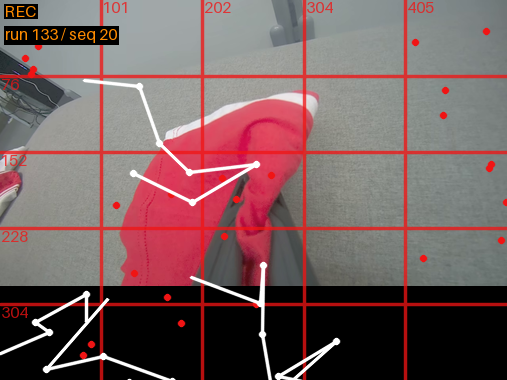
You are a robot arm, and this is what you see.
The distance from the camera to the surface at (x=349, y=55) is 23.5 centimeters.
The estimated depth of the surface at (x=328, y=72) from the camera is 22.8 centimeters.
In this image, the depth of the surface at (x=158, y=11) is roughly 50.8 centimeters.
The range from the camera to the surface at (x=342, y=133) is 18.0 centimeters.
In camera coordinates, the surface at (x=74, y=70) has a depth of 73.7 centimeters.
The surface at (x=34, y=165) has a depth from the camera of 35.2 centimeters.
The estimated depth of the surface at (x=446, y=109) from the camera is 16.3 centimeters.
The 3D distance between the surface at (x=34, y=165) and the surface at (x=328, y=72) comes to 53.3 centimeters.
